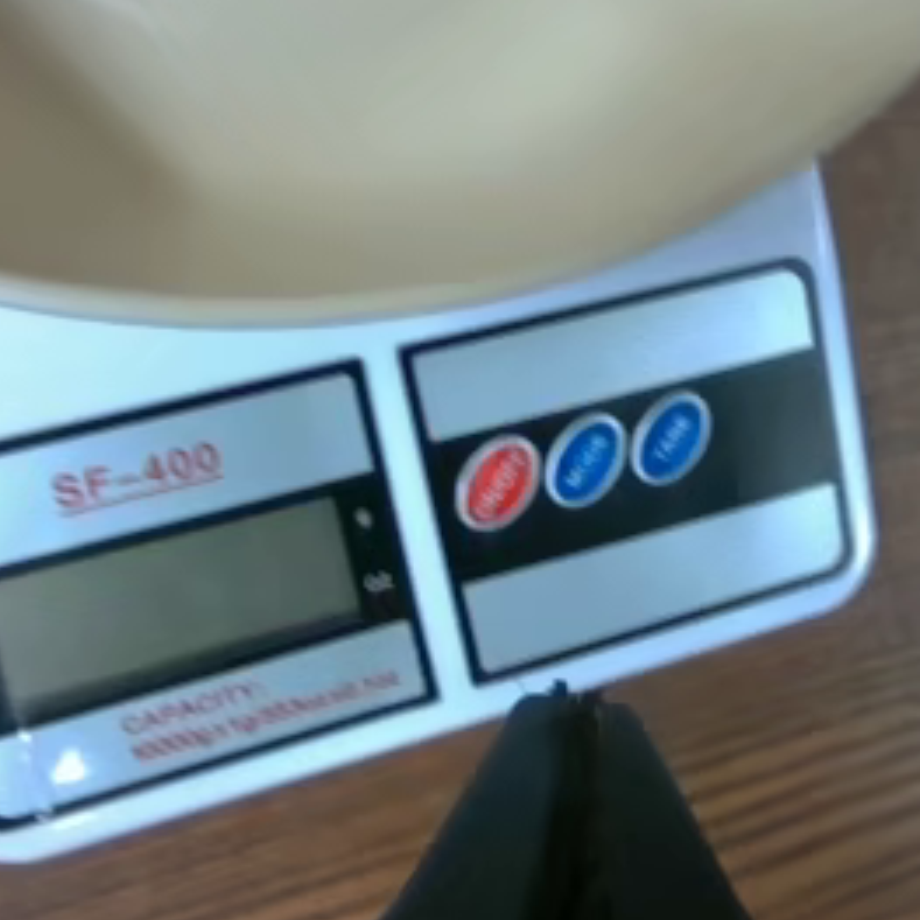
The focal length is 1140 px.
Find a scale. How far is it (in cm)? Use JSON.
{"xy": [232, 550], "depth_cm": 16.3}
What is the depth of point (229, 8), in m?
0.142
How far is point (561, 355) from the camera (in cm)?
17.3
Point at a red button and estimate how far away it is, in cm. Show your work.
Position in the image: (498, 480)
Endpoints: (476, 529), (521, 438)
Size in the image = √((521 − 476)² + (529 − 438)²) = 102 px
True size ≈ 1.5 cm
Distance from the camera = focal length × true size ÷ size in the image = 1140 × 1.5 ÷ 102 = 16.8 cm
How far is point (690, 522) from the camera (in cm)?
18.3
